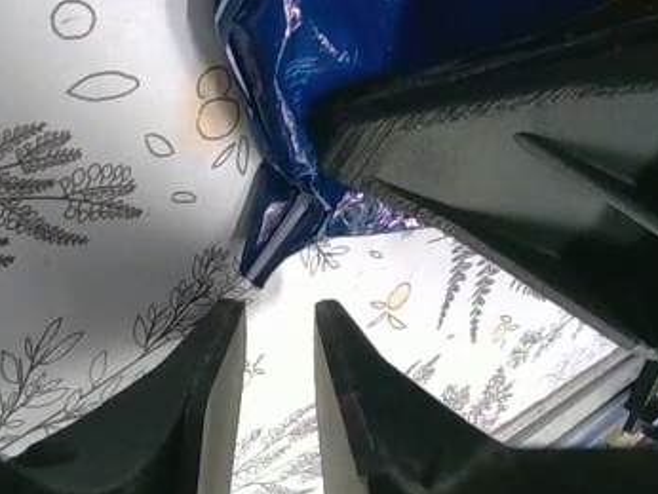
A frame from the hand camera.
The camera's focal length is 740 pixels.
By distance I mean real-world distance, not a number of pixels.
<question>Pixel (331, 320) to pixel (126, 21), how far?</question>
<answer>Roughly 6.0 cm.</answer>
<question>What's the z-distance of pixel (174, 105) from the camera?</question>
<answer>Roughly 11.6 cm.</answer>
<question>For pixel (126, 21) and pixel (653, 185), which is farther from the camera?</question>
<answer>Pixel (653, 185).</answer>
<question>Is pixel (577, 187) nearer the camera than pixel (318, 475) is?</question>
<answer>Yes.</answer>
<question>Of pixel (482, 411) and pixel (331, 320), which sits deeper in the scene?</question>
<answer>Pixel (482, 411).</answer>
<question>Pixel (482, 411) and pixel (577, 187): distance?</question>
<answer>Roughly 15.7 cm.</answer>
